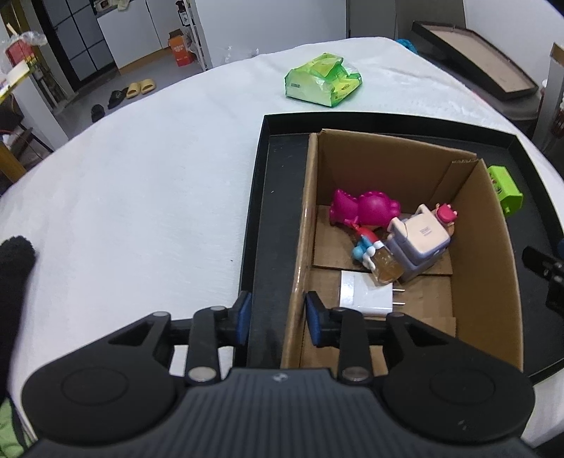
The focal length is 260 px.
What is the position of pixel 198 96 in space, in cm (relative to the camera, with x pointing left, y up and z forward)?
(16.1, 28.1, 45.8)

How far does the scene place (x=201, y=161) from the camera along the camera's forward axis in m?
0.351

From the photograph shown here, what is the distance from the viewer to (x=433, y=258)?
192 mm

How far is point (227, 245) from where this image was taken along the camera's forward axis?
0.896 ft

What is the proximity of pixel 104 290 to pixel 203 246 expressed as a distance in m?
0.140

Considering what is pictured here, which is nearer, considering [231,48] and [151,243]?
[151,243]

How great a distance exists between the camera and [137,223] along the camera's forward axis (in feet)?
1.006

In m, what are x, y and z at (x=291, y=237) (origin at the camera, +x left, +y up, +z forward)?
(-0.013, -0.002, 0.262)

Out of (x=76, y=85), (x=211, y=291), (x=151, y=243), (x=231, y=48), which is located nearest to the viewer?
(x=211, y=291)

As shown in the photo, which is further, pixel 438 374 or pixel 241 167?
pixel 241 167

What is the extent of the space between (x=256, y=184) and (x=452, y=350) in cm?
24.5

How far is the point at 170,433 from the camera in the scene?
0.123ft

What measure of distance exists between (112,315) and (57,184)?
14.52 inches

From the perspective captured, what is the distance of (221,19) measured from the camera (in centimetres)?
102.3

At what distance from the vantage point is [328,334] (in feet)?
0.321

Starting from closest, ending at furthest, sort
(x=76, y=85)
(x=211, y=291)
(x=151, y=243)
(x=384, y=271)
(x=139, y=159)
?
(x=384, y=271) < (x=211, y=291) < (x=151, y=243) < (x=139, y=159) < (x=76, y=85)

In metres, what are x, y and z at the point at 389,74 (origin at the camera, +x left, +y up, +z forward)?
(-0.235, 0.340, 0.441)

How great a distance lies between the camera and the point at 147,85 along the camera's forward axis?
57.27 inches

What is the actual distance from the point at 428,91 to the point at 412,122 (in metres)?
0.201

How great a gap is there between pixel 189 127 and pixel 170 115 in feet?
0.261

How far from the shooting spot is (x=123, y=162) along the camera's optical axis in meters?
0.381

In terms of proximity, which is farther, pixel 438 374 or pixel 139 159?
pixel 139 159

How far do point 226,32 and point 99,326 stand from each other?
4.888 feet
